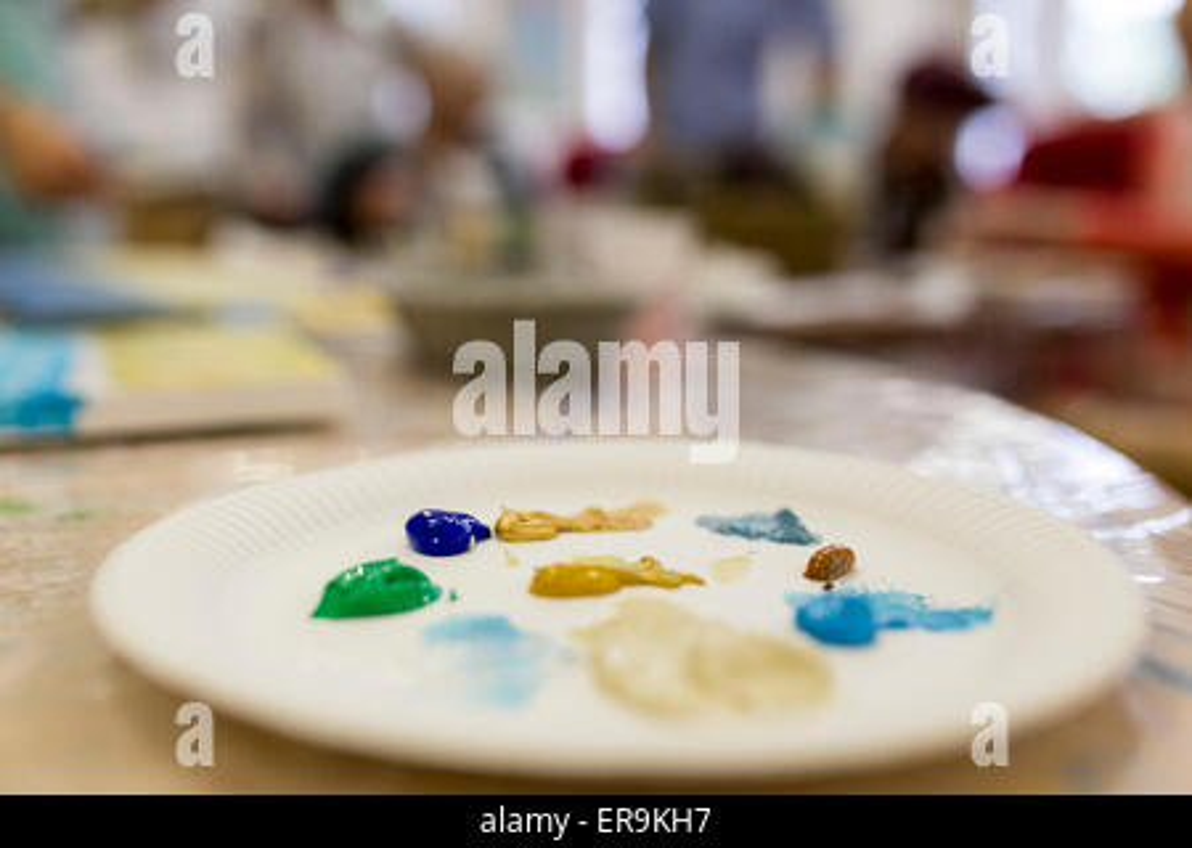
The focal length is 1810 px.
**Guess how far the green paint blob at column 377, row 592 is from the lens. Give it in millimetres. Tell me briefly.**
410 millimeters, roughly.

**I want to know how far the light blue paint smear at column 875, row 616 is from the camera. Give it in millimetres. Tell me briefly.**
Around 401 millimeters.

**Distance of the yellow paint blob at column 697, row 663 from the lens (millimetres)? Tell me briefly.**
Around 372 millimeters.

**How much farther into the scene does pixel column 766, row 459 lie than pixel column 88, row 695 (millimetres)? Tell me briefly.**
132 millimeters farther.

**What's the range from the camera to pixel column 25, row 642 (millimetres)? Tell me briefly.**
Around 416 millimeters.

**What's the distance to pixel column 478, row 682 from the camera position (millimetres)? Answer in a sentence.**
The depth is 372 millimeters.

